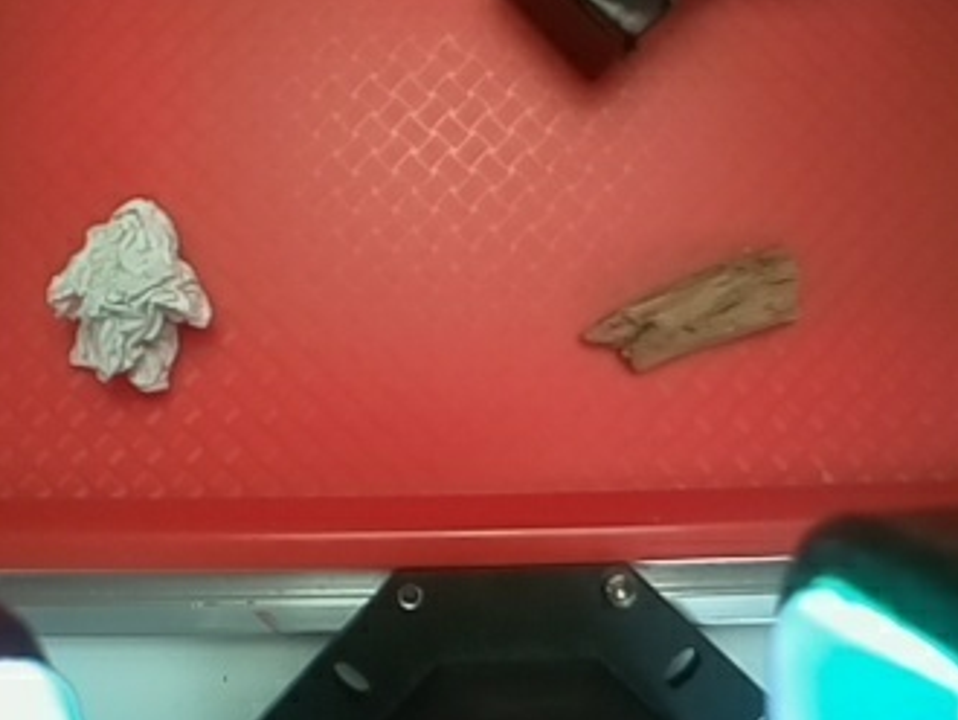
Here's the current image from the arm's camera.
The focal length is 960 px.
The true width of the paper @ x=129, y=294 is 4cm.
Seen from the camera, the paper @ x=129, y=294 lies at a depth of 25cm.
